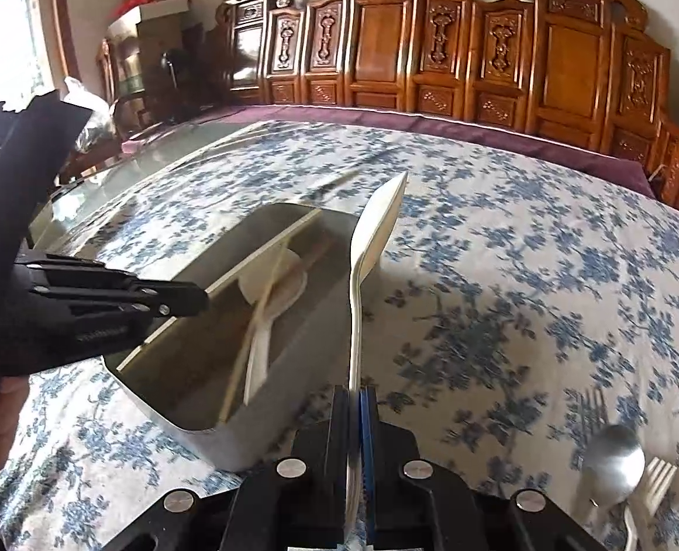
Compared with the surface at <151, 185>, is the surface at <130, 480> closer to the camera? (Y/N)
Answer: Y.
Depth reading at the surface at <364, 187>? No need to be exact. Tell me briefly.
Answer: Close to 0.46 meters.
Quick one: depth of the surface at <350, 38>? No need to be exact. Tell me briefly.
Answer: About 1.21 meters from the camera.
